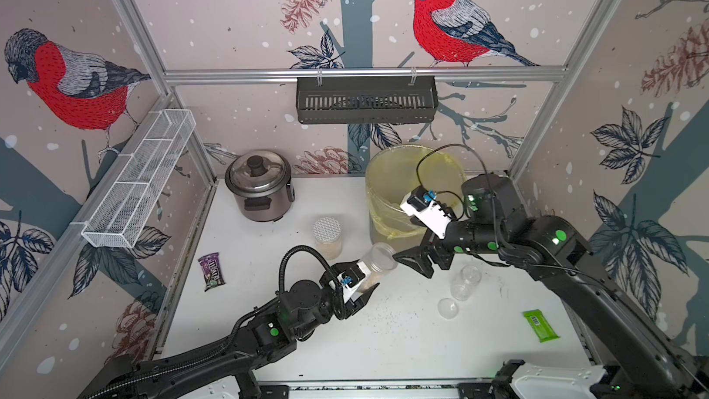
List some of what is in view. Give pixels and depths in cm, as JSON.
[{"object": "clear plastic jar lid", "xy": [446, 308], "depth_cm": 90.3}, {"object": "silver rice cooker", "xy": [259, 180], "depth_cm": 98.7}, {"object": "black hanging wire basket", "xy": [346, 99], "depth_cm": 108.0}, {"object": "white wire mesh shelf", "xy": [172, 127], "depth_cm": 94.8}, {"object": "purple M&M's candy packet", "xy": [213, 277], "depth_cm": 94.7}, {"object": "green snack packet", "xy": [545, 332], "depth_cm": 84.5}]
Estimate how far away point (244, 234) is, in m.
1.077
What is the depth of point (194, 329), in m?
0.870
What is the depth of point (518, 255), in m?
0.433
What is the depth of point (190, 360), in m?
0.473
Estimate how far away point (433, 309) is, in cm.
90.1
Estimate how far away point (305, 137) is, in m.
1.159
